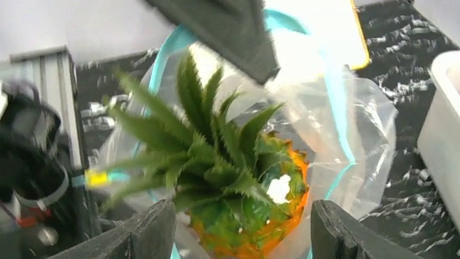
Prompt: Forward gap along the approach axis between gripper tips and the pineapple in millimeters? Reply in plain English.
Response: 49 mm more.

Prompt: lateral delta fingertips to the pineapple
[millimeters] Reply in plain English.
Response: About 13 mm to the left, I think.

